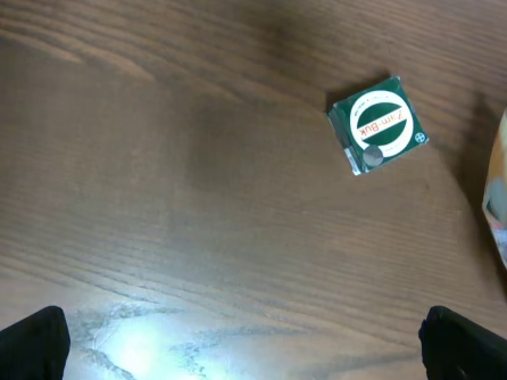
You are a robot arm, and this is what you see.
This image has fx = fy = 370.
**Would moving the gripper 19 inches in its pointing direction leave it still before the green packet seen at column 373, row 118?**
nope

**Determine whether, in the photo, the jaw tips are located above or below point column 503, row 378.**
above

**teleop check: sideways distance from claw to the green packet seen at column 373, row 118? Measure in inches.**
right 4.3

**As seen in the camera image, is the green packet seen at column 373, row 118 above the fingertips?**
yep

